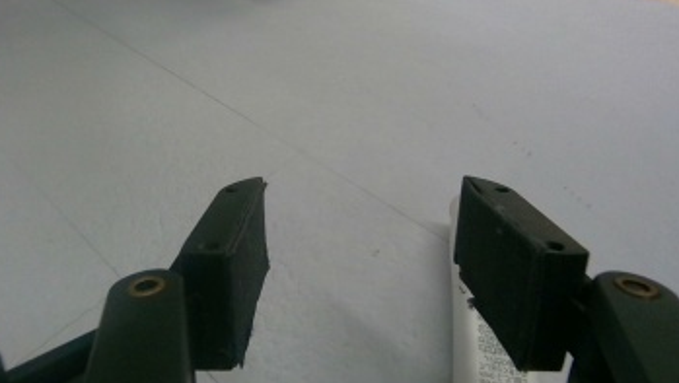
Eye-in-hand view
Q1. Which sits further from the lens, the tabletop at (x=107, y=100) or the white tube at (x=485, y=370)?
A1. tabletop

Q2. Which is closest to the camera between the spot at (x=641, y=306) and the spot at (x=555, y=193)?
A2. spot at (x=641, y=306)

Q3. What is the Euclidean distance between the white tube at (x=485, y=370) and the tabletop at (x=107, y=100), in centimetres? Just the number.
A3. 21.5

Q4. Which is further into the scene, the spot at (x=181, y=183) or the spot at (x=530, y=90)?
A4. spot at (x=530, y=90)

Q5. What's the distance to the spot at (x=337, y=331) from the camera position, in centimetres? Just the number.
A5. 14.1

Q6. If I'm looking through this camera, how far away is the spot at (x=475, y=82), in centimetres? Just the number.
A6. 24.1

